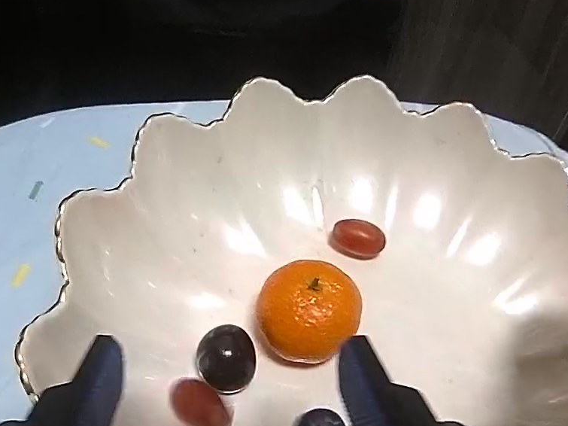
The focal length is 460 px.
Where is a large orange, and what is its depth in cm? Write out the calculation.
Position in the image: (308, 307)
Edges: (270, 347), (343, 272)
Size in pixels = sqrt((343 - 270)**2 + (347 - 272)**2) = 105 px
Real size ~ 4.4 cm
Distance from the camera = focal length * real size / size in pixels = 460 * 4.4 / 105 = 19.3 cm
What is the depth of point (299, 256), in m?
0.24
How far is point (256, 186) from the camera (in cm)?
24.0
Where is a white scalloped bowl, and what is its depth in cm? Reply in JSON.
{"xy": [484, 290], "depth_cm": 22.7}
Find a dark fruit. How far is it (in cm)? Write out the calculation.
Position in the image: (225, 358)
Edges: (225, 324), (225, 394)
Size in pixels = 394 - 324 = 70 px
Real size ~ 2.9 cm
Distance from the camera = focal length * real size / size in pixels = 460 * 2.9 / 70 = 19.1 cm
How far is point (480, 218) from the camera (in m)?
0.24
